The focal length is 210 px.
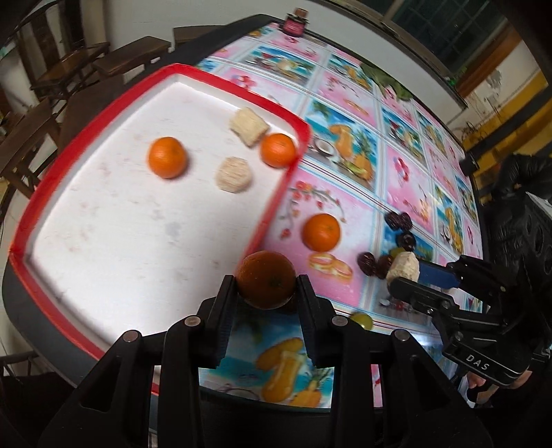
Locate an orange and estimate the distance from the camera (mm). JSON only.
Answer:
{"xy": [266, 280], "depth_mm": 109}

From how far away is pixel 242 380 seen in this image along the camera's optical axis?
0.478 feet

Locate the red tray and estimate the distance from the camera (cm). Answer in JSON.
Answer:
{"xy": [273, 207], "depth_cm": 18.1}

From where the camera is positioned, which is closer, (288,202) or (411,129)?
(288,202)

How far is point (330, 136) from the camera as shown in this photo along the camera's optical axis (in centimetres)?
27.1

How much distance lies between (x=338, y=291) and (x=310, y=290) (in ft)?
0.368

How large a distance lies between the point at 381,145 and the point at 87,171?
1.352 ft

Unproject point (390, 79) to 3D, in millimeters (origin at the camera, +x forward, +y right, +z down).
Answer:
(403, 343, -401)

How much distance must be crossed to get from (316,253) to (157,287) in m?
0.149

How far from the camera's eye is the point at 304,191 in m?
0.226

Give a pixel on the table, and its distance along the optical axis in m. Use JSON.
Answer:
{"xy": [345, 165], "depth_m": 0.258}

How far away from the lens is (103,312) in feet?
0.417

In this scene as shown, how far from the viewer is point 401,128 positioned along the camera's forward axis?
0.358 metres

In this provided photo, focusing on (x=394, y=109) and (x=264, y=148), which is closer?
(x=264, y=148)

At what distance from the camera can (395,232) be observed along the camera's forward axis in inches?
9.68

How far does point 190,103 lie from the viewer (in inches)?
8.56

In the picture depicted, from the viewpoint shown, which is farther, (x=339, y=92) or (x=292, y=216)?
(x=339, y=92)

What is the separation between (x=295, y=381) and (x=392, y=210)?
24.4cm

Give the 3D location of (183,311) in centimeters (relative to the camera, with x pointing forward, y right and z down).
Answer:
(15.1, -6.5, 6.8)

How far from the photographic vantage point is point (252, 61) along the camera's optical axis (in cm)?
29.4

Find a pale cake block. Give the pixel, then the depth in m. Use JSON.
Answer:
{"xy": [403, 269], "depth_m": 0.131}
